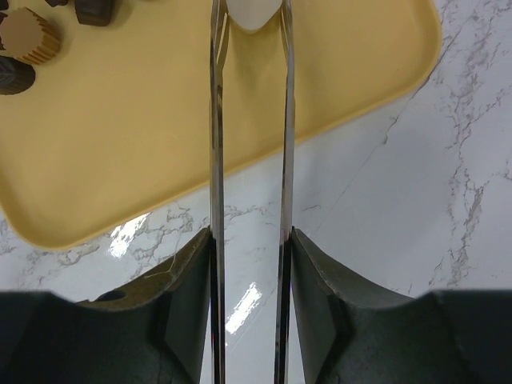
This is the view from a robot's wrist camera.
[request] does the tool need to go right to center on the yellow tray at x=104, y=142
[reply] No.
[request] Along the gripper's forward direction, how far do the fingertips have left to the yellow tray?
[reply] 8.5 cm.
